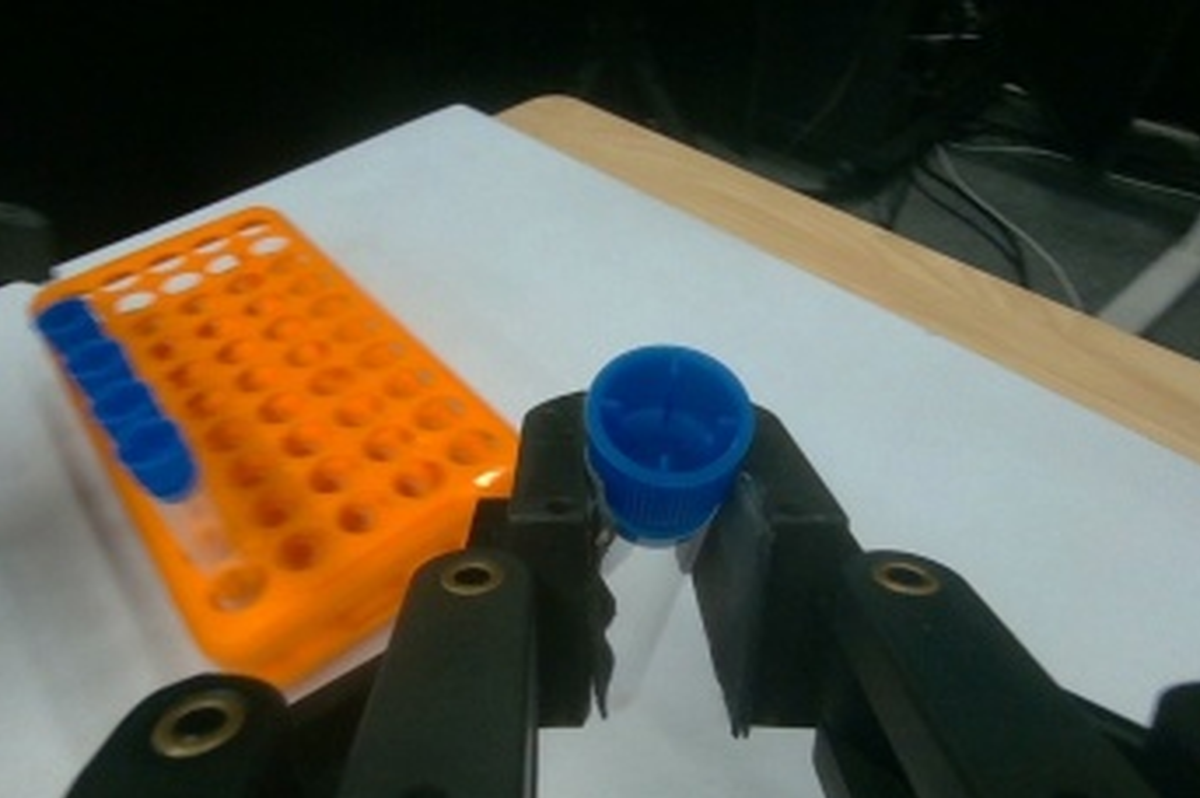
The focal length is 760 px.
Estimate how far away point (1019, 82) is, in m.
1.794
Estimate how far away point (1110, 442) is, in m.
0.324
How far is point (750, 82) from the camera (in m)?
1.452
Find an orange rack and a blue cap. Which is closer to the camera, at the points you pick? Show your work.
Orange rack: pixel (351, 446), depth ≈ 27.7 cm
Blue cap: pixel (155, 453), depth ≈ 18.7 cm
Compare the depths: 18.7 < 27.7
Closer: blue cap
